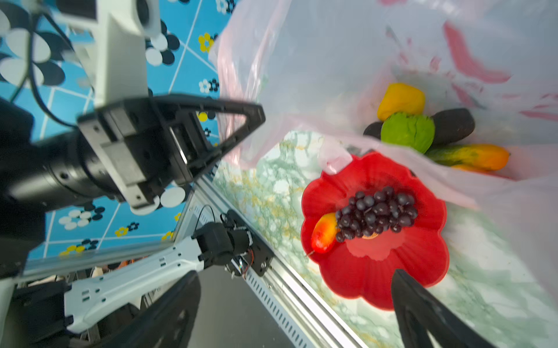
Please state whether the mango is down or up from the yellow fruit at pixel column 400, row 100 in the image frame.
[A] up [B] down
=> B
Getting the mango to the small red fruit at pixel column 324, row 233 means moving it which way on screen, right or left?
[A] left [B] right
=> A
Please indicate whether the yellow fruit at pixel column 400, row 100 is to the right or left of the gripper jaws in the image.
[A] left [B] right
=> B
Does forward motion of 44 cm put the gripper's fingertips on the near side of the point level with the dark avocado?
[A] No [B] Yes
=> A
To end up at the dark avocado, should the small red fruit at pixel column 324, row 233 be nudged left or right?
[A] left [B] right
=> B
